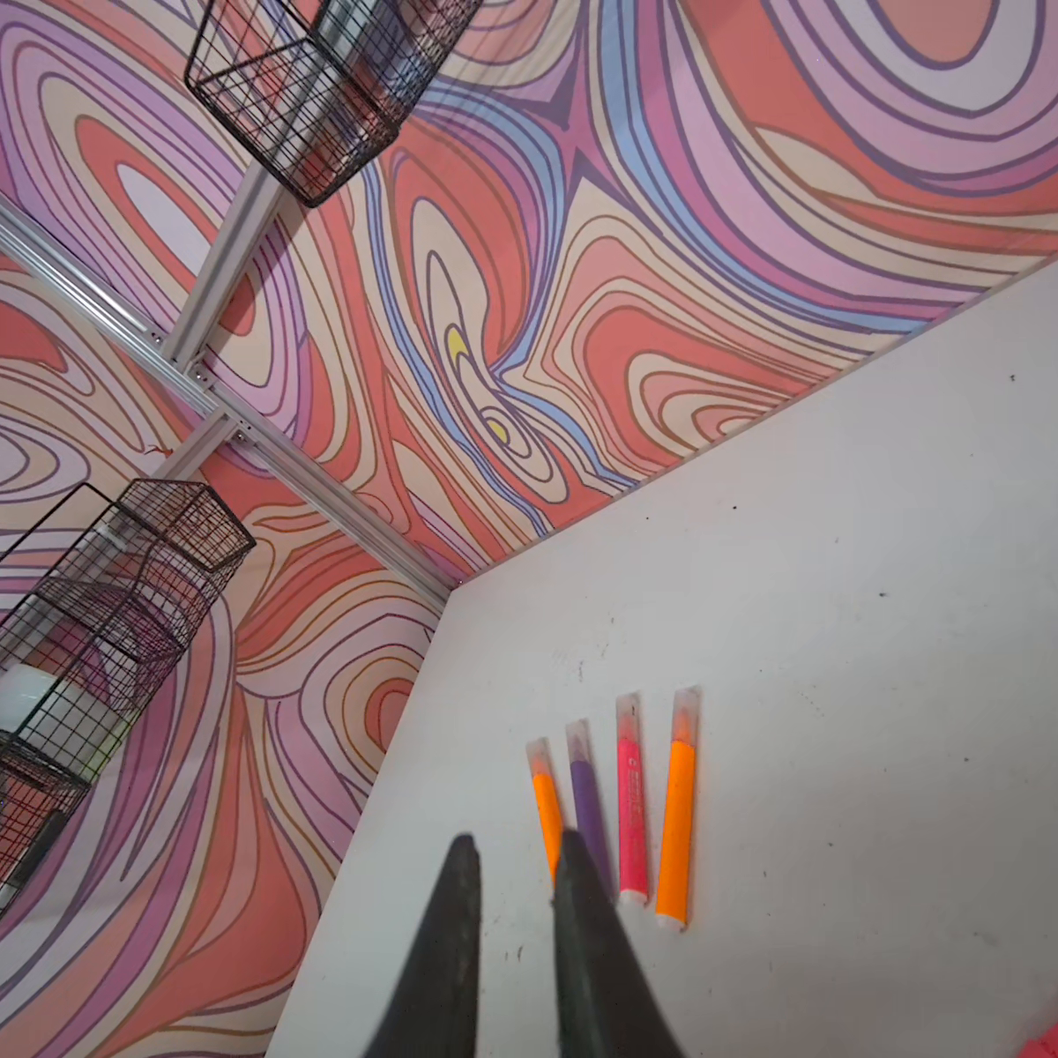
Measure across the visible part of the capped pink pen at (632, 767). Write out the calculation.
Physical size ≈ 12.8 cm
Edges: (632, 694), (634, 897)
Size in the image = √((634 - 632)² + (897 - 694)²) = 203 px
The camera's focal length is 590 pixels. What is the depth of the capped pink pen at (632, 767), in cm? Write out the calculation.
Depth = focal length · physical size / size in the image = 590 · 12.8 / 203 = 37.2 cm
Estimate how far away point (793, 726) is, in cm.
33.8
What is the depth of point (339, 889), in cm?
59.1
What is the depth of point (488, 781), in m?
0.517
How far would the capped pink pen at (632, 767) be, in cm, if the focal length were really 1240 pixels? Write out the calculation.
Depth = focal length · physical size / size in the image = 1240 · 12.8 / 203 = 78.2 cm
